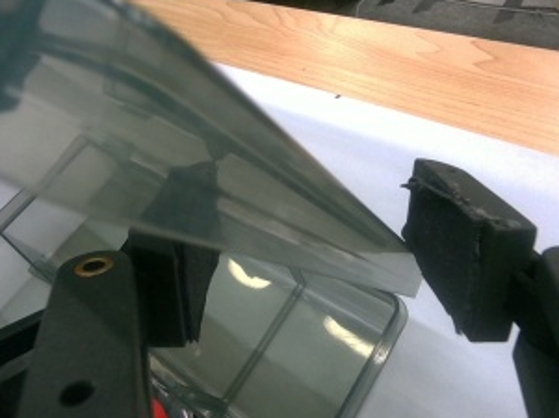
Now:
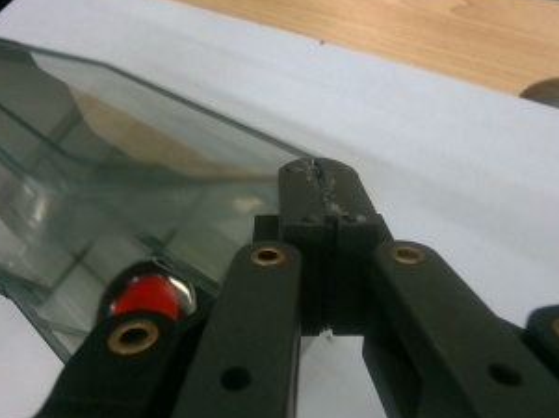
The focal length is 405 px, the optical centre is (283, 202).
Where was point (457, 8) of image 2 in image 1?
[482, 63]
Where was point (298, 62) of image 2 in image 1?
[312, 117]
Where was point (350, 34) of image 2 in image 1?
[365, 88]
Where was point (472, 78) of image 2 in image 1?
[511, 138]
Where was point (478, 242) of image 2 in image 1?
out of view
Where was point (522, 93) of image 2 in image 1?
out of view
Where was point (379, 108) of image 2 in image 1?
hidden
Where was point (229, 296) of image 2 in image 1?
on the gripper
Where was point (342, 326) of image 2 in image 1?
on the gripper
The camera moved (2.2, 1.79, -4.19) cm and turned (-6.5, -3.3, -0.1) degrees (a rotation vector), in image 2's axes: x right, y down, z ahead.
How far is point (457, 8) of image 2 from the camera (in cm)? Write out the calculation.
In image 1: (482, 63)
Lens distortion: small
Without the rotation = (482, 63) rotated by (6.5, 3.3, 0.1) degrees = (523, 4)
Parallax in x = 523 − 457 = 66 px
Pixels from centre = 523 − 283 = 240 px
Depth = (focal length × move right − pixels from centre × move ahead) / parallax = (405 × 2.2 − 240 × (-4.19)) / 66 = (891 − (-1005.6)) / 66 = 1896.6 / 66 = 28.7 cm
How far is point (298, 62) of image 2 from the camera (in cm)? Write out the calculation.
In image 1: (312, 117)
Lens distortion: small
Without the rotation = (312, 117) rotated by (6.5, 3.3, 0.1) degrees = (337, 67)
Parallax in x = 337 − 298 = 39 px
Pixels from centre = 337 − 283 = 54 px
Depth = (focal length × move right − pixels from centre × move ahead) / parallax = (405 × 2.2 − 54 × (-4.19)) / 39 = (891 − (-226.26)) / 39 = 1117.26 / 39 = 28.6 cm
